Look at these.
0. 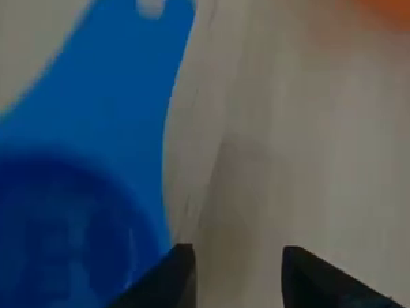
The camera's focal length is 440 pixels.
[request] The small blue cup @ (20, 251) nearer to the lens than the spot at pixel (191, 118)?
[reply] yes
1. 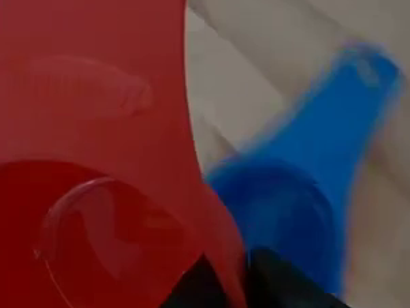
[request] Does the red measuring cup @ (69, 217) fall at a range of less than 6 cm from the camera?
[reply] no
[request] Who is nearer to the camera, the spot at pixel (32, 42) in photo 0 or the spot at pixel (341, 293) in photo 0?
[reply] The nearer one is the spot at pixel (341, 293) in photo 0.
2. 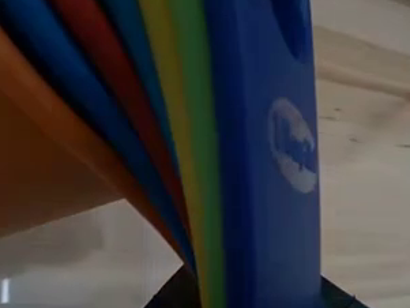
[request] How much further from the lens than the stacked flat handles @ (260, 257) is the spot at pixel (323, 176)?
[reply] Around 16.7 cm deeper.
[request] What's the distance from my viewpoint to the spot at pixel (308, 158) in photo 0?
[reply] I'd say 17.8 cm.
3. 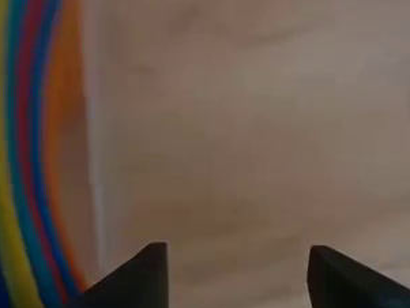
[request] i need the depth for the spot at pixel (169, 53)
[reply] Depth: 15.2 cm.
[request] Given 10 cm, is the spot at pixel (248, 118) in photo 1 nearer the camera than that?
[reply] no
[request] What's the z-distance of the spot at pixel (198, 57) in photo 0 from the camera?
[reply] Depth: 17.6 cm.
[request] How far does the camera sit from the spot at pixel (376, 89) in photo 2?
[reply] The spot at pixel (376, 89) in photo 2 sits about 23.8 cm away.
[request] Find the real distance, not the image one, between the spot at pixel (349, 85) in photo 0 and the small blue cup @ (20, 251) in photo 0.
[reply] Straight line: 14.1 cm.
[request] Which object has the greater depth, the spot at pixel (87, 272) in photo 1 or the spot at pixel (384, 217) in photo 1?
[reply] The spot at pixel (384, 217) in photo 1 lies farther out.
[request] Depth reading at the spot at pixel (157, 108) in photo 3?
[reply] Maybe 15.1 cm.
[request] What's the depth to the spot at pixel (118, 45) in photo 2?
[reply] That's 5.8 cm.
